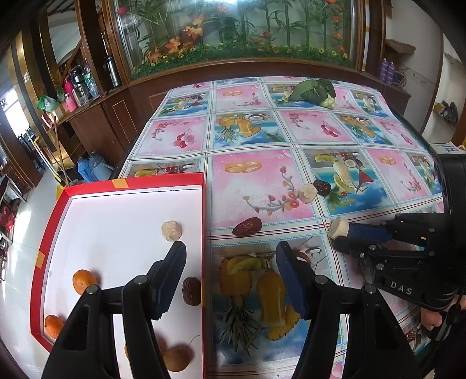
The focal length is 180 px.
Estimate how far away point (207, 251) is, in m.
0.187
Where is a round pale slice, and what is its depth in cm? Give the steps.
Position in the image: (171, 230)
Edges: (161, 233), (182, 228)
Size in pixels = sqrt((182 - 161)^2 + (233 - 228)^2) = 22 px
Real size ≈ 2.3 cm
Depth = focal length * real size / size in pixels = 180 * 2.3 / 22 = 18.8 cm
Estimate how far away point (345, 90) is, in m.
0.415
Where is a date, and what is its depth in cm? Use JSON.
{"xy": [191, 291], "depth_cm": 14.5}
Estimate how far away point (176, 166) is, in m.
0.278
